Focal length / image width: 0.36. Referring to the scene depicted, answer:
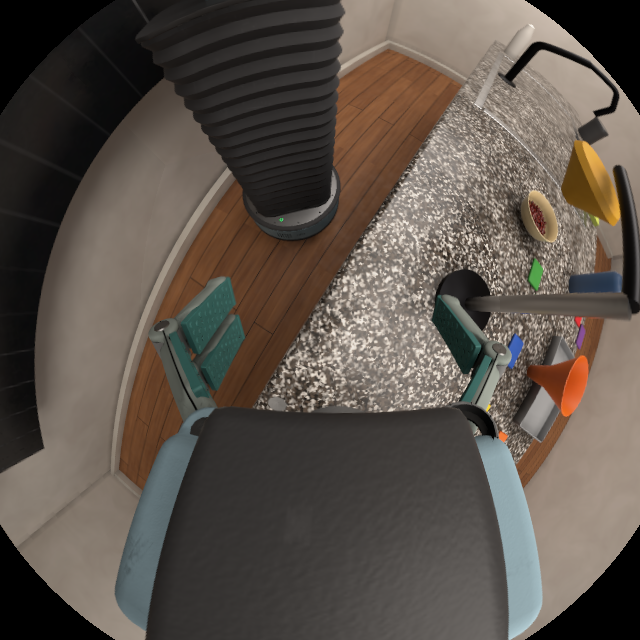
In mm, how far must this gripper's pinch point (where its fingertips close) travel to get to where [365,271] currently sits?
210

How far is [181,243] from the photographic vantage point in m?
1.163

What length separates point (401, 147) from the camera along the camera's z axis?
3.940 feet

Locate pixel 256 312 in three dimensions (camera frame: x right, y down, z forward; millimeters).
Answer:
(-363, -43, 1275)

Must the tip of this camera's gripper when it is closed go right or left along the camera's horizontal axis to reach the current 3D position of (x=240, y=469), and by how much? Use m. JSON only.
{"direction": "left", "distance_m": 0.017}

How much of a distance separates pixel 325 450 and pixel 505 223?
508mm

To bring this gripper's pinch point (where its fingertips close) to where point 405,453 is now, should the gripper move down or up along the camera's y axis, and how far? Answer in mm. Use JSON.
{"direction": "down", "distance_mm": 20}

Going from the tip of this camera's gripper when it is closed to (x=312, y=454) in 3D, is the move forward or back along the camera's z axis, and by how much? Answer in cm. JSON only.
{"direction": "back", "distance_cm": 11.4}

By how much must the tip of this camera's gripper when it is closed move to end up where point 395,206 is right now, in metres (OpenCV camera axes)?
(0.110, -0.171, 0.185)

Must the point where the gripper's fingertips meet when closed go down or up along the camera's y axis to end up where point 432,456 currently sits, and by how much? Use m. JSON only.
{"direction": "down", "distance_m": 0.020}

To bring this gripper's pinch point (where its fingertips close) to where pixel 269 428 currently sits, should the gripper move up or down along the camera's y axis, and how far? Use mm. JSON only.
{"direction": "down", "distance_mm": 18}

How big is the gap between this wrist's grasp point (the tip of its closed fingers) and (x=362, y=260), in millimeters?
213

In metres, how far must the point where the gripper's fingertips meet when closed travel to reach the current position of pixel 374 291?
0.208

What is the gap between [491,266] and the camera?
1.053 feet

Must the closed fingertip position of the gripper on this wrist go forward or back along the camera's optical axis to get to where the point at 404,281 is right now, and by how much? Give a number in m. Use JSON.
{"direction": "forward", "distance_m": 0.192}

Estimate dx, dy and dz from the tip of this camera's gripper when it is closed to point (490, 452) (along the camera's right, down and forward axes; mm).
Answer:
(26, 34, -100)

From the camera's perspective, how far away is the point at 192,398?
0.056 metres

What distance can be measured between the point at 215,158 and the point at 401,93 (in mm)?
1618

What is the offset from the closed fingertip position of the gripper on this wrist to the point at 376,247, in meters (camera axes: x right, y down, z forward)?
(0.075, -0.100, 0.189)

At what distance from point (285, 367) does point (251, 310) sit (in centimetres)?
100.9
